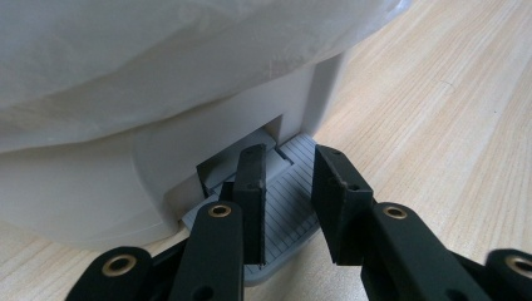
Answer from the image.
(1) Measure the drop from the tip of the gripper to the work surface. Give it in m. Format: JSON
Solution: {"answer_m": 0.018}
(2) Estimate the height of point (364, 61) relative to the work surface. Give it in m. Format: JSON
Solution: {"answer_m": 0.000}
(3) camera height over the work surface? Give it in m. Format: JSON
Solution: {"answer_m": 0.113}
